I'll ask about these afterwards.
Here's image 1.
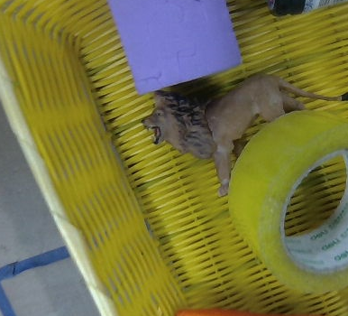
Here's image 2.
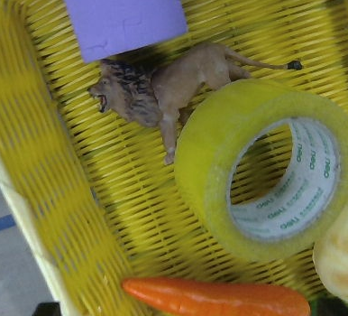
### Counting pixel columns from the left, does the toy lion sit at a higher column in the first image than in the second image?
yes

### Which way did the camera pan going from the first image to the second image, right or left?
right

